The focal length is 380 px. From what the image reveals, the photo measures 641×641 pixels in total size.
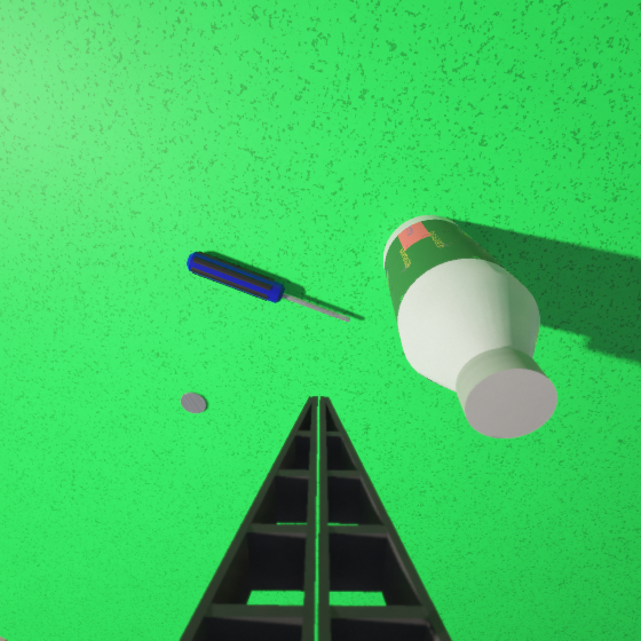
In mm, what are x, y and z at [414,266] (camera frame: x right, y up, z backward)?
(48, 28, -195)

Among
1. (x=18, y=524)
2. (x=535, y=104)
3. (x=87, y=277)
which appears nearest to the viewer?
(x=535, y=104)

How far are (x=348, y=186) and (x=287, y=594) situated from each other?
504mm

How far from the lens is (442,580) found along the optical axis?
45.2 cm

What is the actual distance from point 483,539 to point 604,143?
0.39 metres

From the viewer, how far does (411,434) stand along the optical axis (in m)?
0.35

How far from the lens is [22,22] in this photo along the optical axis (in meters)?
0.23

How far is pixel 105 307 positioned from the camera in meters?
0.32

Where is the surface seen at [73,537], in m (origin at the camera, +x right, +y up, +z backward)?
(-0.303, -0.266, -0.467)

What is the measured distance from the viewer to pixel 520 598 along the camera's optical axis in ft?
1.50

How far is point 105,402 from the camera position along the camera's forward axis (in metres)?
0.36

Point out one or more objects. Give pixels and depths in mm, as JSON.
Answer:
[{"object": "coin", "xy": [194, 402], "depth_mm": 353}, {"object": "screwdriver", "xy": [247, 282], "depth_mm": 279}, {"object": "bottle", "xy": [468, 326], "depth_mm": 147}]

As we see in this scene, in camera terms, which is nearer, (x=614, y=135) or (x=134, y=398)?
(x=614, y=135)

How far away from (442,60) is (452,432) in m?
0.29

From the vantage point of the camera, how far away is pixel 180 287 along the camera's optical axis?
0.995 feet

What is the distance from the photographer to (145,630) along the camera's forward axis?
558mm

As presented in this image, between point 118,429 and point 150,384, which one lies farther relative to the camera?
point 118,429

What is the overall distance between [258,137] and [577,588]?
1.903ft
